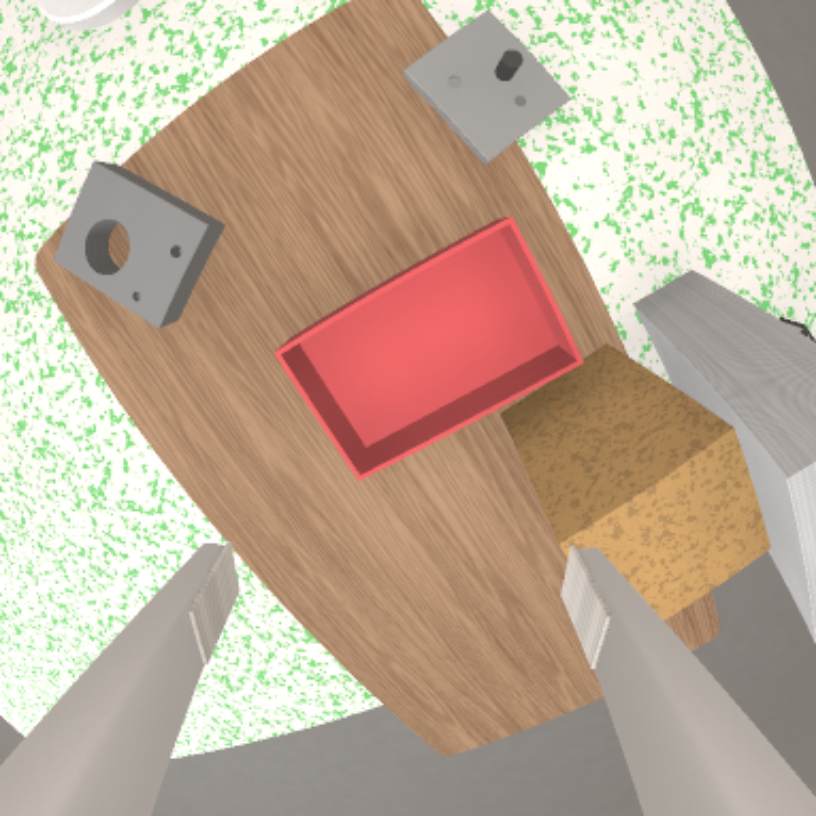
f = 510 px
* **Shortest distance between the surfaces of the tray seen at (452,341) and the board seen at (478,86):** 3 centimeters
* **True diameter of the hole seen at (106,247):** 3 centimeters
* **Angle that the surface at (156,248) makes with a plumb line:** 90 degrees
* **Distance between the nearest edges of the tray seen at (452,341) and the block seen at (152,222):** 6 centimeters
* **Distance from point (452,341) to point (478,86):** 14 centimeters
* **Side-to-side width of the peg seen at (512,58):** 1 centimeter
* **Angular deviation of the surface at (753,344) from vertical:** 0 degrees
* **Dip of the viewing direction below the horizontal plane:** 71 degrees
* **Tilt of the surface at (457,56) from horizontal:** 0 degrees
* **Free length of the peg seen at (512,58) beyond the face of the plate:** 2 centimeters
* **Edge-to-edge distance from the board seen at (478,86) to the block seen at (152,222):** 12 centimeters
